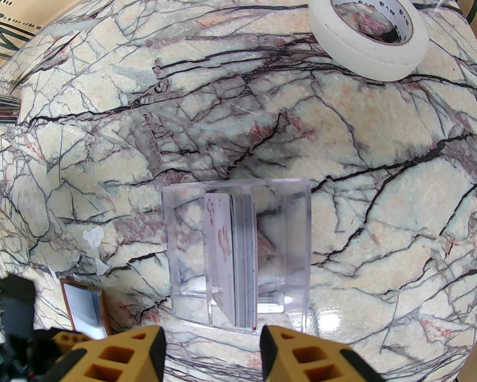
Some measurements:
Moving from the credit cards at pixel (239, 253) to the tape roll at pixel (369, 51), does the horizontal pixel coordinate increase?
Answer:
Yes
Supposing the image were spun a quarter turn four times, would the credit cards at pixel (239, 253) lie to the right or left of the tape roll at pixel (369, 51)?
Answer:
Left
